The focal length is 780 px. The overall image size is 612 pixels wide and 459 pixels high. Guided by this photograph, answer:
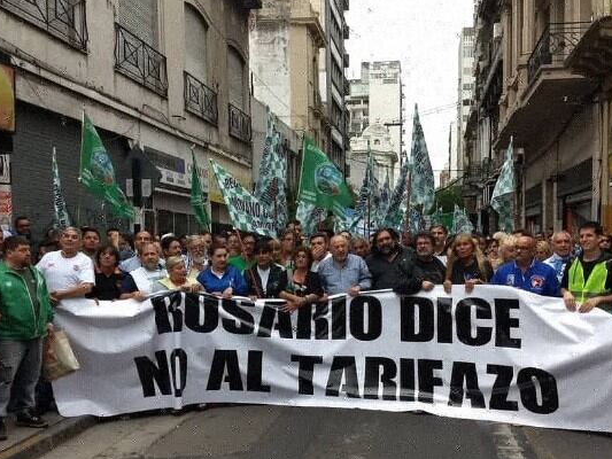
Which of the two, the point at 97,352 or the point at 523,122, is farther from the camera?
the point at 523,122

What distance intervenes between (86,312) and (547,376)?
171 inches

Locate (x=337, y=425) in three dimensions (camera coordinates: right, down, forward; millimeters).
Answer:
(273, 1721, 6812)

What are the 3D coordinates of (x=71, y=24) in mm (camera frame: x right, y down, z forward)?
(-4383, -3836, 14767)

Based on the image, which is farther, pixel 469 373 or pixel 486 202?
pixel 486 202

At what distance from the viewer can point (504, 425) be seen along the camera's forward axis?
22.6 feet

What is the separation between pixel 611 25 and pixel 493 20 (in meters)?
28.1

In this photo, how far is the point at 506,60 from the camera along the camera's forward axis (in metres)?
32.1

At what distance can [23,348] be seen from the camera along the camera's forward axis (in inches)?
263

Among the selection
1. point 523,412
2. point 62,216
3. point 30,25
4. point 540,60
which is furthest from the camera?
point 540,60

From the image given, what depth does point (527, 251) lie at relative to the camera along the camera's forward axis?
7.30 meters

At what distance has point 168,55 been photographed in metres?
20.3

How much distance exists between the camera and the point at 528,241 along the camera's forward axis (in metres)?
7.26

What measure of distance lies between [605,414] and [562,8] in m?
20.8

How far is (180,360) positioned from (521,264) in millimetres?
3418

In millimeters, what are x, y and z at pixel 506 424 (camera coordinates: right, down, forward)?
(1797, 1741, 6897)

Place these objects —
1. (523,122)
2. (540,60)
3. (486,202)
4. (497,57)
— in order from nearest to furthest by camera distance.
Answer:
1. (540,60)
2. (523,122)
3. (497,57)
4. (486,202)

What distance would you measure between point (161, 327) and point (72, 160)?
8437 mm

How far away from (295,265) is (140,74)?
1162cm

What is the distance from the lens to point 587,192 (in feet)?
72.1

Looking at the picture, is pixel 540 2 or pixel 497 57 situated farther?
pixel 497 57

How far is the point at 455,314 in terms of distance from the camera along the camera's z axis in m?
7.31

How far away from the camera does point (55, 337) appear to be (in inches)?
282
